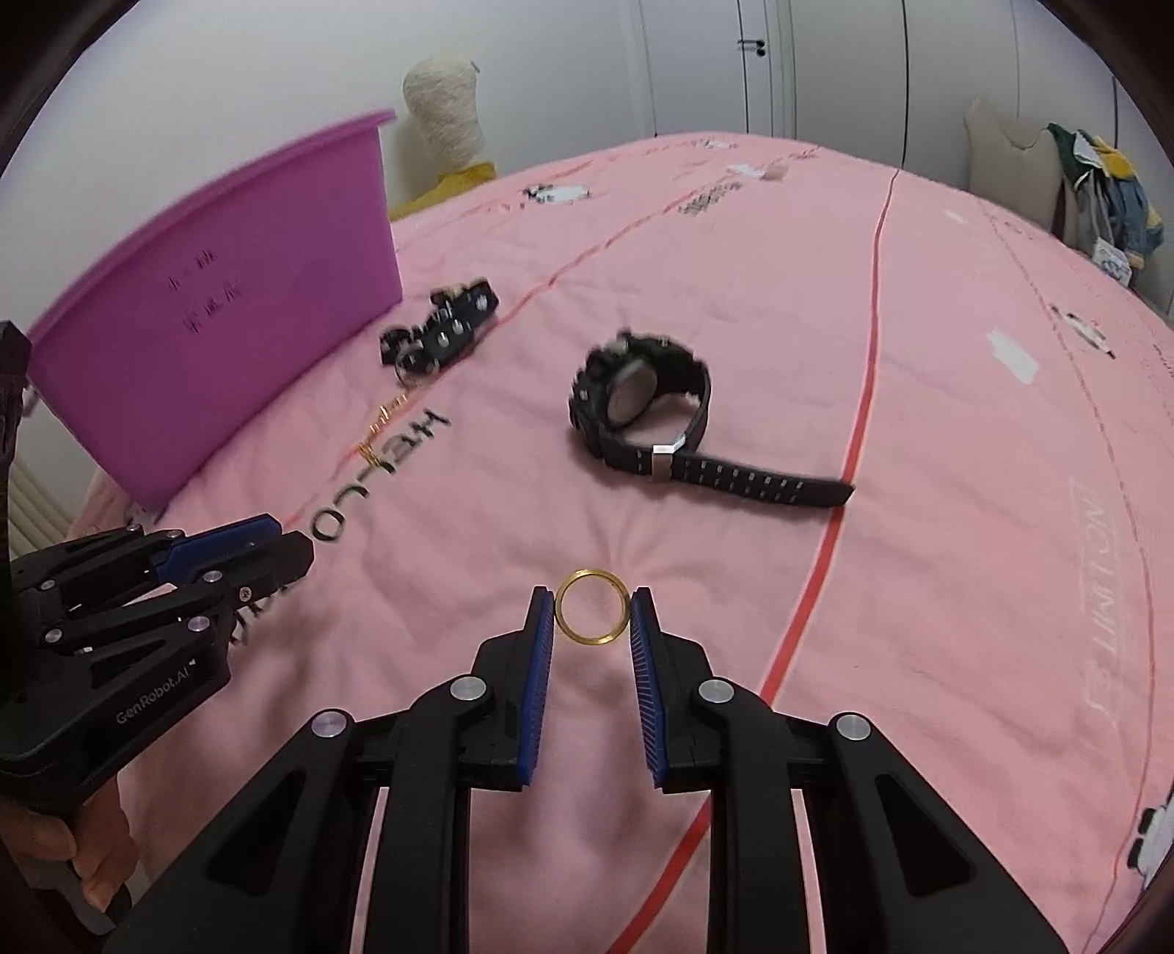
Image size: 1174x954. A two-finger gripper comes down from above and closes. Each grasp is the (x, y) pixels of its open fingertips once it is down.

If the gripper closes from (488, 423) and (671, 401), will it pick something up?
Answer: No

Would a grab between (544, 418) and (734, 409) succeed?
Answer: Yes

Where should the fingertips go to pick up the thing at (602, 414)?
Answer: [[584, 462], [718, 379]]

